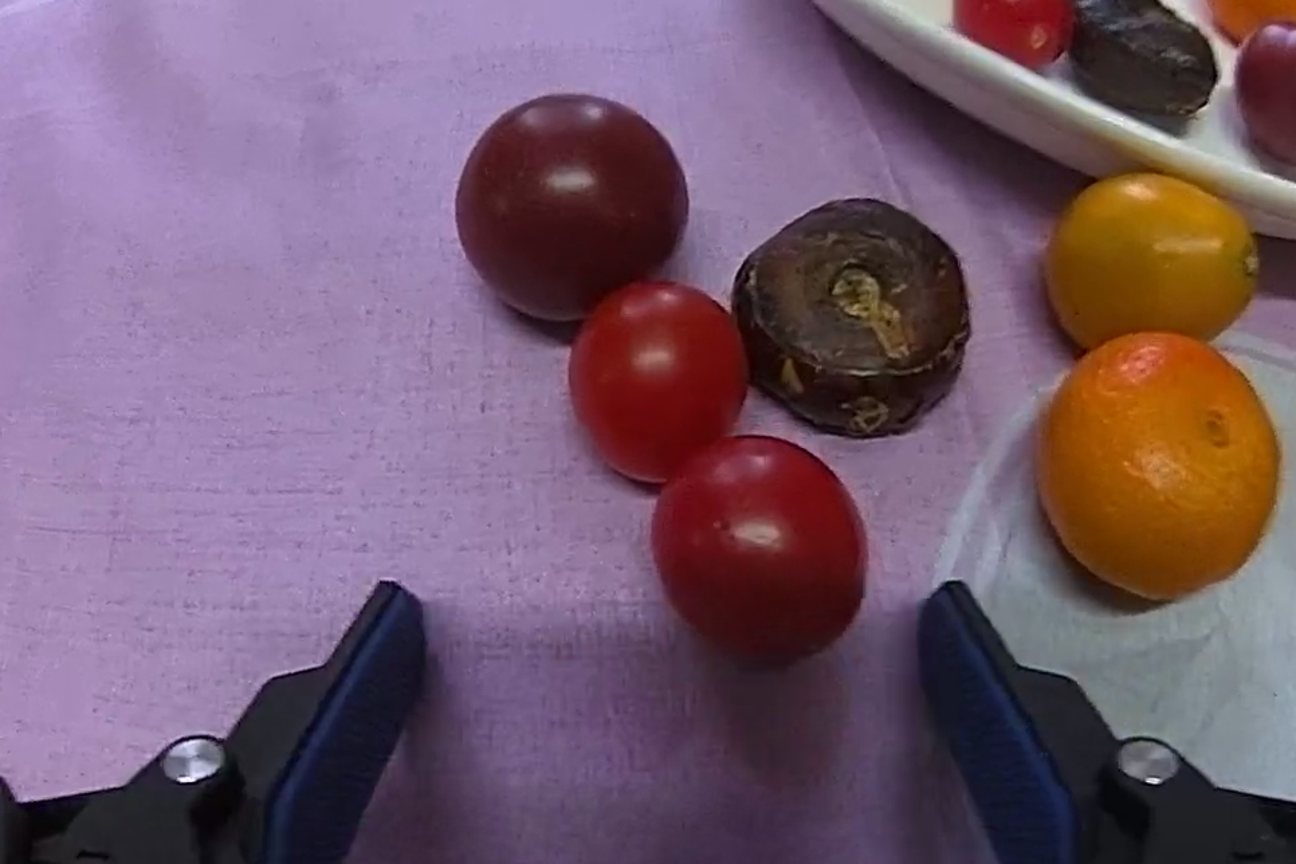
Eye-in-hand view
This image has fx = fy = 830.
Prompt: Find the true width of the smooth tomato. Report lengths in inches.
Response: 1.1 in

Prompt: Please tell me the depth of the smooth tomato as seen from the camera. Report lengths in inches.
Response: 4.1 in

